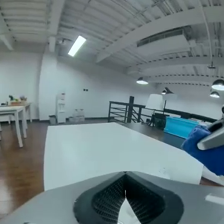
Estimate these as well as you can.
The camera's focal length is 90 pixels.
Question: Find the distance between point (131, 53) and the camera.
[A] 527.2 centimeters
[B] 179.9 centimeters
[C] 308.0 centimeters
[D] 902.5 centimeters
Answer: C

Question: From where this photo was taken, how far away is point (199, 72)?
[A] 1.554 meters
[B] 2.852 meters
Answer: B

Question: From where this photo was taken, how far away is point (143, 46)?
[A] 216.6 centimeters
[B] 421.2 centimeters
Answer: A

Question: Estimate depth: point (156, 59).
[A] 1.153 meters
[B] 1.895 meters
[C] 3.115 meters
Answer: C

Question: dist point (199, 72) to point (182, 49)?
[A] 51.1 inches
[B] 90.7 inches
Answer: B

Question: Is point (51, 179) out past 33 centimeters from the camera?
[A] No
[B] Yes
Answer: A

